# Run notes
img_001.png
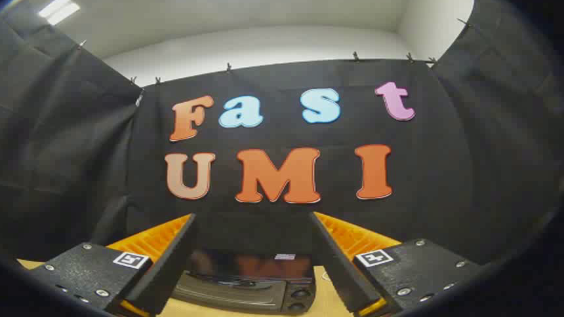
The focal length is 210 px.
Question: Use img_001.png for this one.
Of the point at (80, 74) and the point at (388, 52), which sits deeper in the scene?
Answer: The point at (388, 52)

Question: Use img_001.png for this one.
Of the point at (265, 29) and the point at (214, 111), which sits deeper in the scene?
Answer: The point at (265, 29)

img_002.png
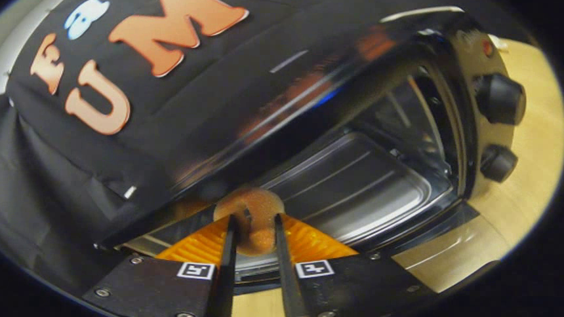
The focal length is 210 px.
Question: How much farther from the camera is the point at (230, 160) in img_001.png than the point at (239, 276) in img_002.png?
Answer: 81.4 cm

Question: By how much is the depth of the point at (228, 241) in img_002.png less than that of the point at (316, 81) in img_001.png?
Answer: 93.8 cm

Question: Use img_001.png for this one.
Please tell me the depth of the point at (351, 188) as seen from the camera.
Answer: ~88.0 cm

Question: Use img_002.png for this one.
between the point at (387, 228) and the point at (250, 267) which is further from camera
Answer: The point at (250, 267)

